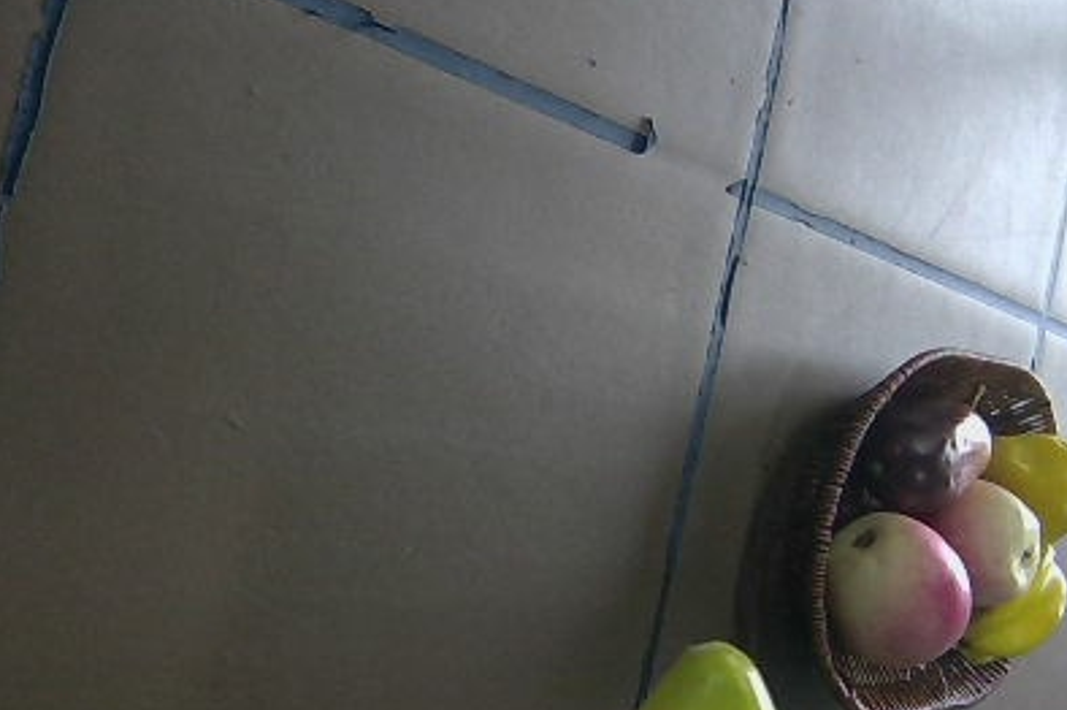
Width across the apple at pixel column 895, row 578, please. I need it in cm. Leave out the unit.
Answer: 7.7
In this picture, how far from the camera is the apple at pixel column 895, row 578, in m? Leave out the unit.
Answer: 0.680
